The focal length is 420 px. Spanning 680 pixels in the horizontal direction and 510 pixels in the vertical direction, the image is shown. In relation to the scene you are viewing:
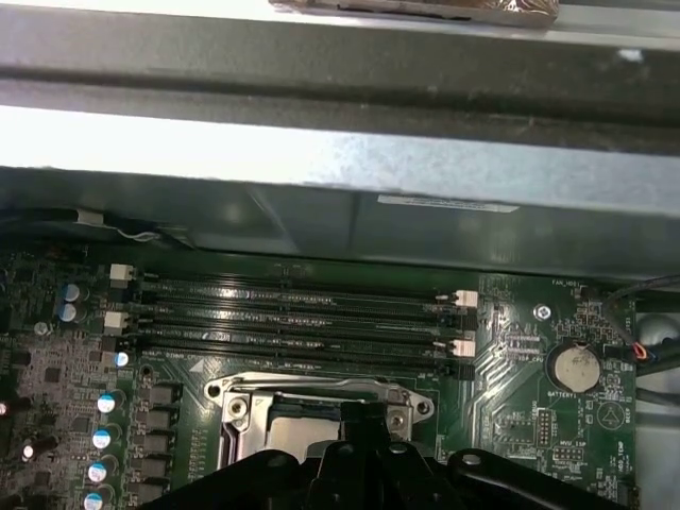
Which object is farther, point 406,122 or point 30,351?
point 30,351

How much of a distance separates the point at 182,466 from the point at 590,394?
0.608 feet

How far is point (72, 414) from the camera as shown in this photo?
18.8 centimetres

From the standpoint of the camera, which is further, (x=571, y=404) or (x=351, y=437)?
(x=571, y=404)

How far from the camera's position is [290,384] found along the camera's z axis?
0.186m

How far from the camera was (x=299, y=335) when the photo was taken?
0.190 metres

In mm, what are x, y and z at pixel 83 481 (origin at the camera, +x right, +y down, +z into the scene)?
(-113, 98, 185)

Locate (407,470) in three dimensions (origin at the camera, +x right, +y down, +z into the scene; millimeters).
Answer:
(17, 50, 100)

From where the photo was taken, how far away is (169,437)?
18.4 centimetres

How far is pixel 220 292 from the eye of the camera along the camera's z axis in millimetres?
193

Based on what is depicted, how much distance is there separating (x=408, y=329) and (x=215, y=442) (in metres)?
0.099

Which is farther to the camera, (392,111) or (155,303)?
(155,303)

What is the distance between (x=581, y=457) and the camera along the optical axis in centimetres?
18.6

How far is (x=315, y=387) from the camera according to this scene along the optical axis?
187mm

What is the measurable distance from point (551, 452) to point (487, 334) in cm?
5.9

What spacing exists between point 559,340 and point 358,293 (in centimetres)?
9.4

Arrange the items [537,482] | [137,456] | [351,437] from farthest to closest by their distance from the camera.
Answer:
1. [137,456]
2. [351,437]
3. [537,482]

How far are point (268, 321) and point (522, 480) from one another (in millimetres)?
121

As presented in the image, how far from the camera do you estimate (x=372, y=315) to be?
19.0 centimetres

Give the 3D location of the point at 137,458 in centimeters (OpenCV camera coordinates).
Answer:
(-8.9, 8.8, 18.5)

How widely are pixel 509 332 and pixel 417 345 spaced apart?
1.71 inches

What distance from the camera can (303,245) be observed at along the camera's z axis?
0.556 ft

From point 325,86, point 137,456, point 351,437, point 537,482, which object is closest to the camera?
point 325,86
